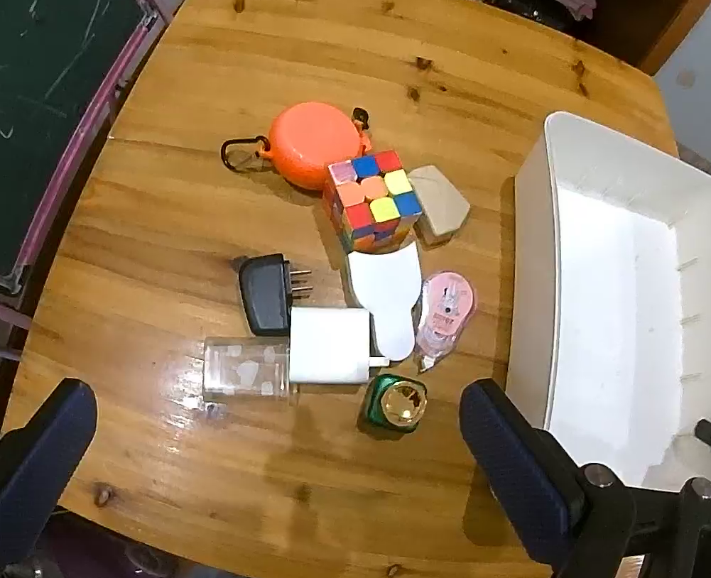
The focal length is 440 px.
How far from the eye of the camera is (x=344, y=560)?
285mm

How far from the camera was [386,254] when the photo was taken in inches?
13.49

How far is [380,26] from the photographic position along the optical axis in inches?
16.65

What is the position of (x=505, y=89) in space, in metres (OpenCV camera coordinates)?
(0.172, -0.210, 0.422)

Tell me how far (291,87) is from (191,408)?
0.990 feet

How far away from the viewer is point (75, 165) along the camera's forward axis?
1.593 feet

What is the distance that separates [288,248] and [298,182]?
0.052 metres

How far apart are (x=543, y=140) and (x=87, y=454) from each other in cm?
43.5

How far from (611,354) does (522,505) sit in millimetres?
338

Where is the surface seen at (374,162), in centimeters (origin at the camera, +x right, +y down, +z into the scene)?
(1.6, -9.2, 31.1)

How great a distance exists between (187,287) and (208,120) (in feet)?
0.525

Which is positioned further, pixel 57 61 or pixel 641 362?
pixel 57 61

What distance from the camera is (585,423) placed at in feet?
1.097

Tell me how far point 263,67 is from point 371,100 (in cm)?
11.4

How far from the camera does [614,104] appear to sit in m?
0.447

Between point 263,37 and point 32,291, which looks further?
point 32,291

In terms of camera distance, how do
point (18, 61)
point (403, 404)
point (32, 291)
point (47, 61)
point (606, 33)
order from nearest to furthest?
point (403, 404), point (18, 61), point (47, 61), point (32, 291), point (606, 33)

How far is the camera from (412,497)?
1.001ft

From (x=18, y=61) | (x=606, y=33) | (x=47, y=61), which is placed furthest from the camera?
(x=606, y=33)

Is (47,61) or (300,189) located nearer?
(300,189)

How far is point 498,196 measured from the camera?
382 millimetres

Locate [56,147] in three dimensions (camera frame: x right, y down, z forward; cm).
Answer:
(-38.4, -18.4, 44.9)

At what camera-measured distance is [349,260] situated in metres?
0.321
